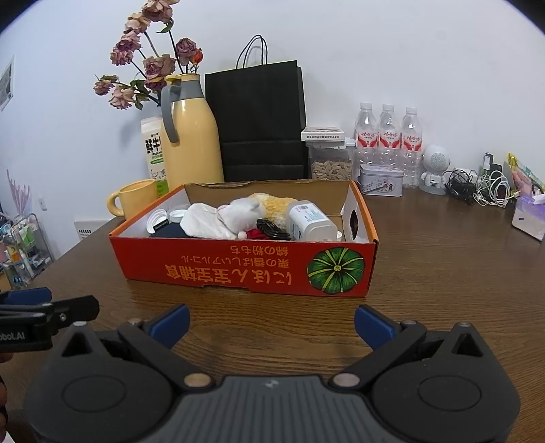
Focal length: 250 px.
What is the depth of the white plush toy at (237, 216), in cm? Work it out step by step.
True size ≈ 5.5 cm
Opposite edges: (227, 228), (254, 198)
Size in pixels = √((254 − 227)² + (228 − 198)²) = 40 px
Depth = focal length × true size ÷ size in pixels = 250 × 5.5 ÷ 40 = 34.4 cm
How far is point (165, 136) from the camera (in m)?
0.485
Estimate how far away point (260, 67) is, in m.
0.502
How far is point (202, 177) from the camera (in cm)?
53.7
